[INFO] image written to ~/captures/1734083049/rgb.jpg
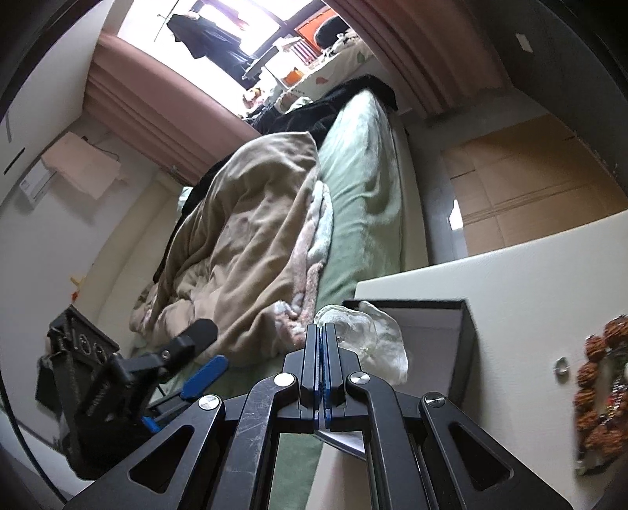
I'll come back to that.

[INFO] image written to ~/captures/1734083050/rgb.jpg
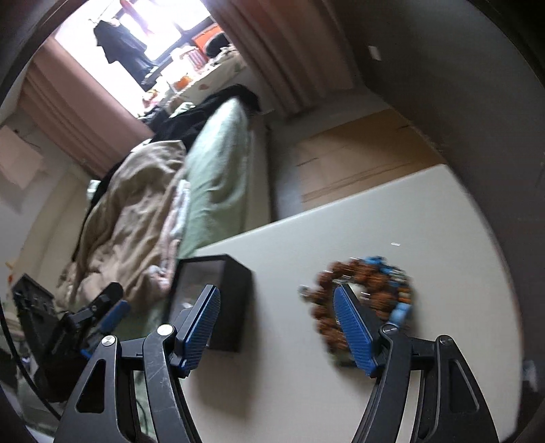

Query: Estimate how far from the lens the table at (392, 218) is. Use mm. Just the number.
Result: 220
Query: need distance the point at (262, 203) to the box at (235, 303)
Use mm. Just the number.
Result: 587
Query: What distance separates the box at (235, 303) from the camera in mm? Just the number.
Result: 243
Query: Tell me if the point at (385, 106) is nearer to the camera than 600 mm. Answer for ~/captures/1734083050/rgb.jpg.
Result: no
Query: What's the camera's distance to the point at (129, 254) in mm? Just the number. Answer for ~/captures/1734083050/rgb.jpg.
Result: 409
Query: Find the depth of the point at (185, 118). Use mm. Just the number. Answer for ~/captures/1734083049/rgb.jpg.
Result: 1351
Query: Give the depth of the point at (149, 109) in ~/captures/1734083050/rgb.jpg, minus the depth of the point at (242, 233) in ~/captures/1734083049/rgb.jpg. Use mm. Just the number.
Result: 1199
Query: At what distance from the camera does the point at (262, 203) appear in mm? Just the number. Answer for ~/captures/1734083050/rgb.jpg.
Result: 795
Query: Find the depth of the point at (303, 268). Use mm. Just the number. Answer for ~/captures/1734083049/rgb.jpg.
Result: 351
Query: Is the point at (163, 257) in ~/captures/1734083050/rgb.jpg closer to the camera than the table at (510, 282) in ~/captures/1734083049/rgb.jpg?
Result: no
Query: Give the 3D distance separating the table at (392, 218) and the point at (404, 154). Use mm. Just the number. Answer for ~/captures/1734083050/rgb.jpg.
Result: 768
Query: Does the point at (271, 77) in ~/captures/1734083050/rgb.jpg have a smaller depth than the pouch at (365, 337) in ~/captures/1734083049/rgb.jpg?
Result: no
